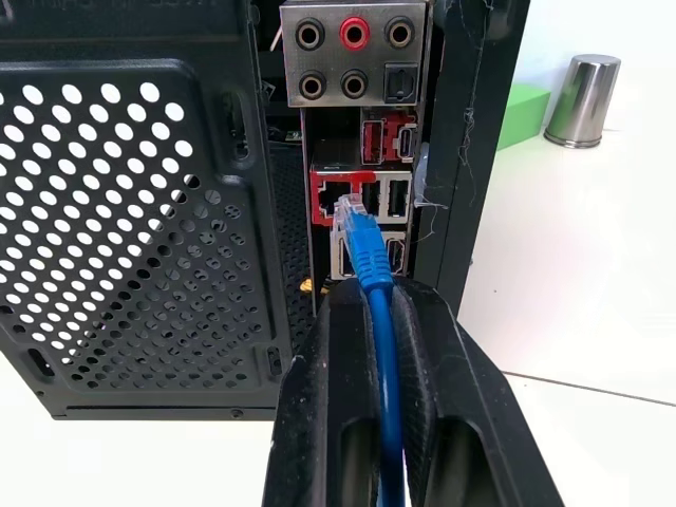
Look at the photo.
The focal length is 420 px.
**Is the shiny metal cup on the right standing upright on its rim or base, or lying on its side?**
It is standing rather than lying on its side.

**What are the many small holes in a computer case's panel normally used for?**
Ventilation and airflow

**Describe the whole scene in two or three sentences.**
A black gripper holds a blue cable with a clear connector in front of the ports of a black computer case. The case has a perforated panel on the left and a metal plate of round sockets at the top. On the white surface to the right are a shiny metal cup and a green block.

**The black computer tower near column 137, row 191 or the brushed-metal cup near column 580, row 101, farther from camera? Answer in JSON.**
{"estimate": "brushed-metal cup"}

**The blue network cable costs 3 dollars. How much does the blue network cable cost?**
The blue network cable costs 3 dollars.

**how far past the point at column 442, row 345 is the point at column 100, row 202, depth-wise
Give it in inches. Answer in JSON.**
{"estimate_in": 2.7}

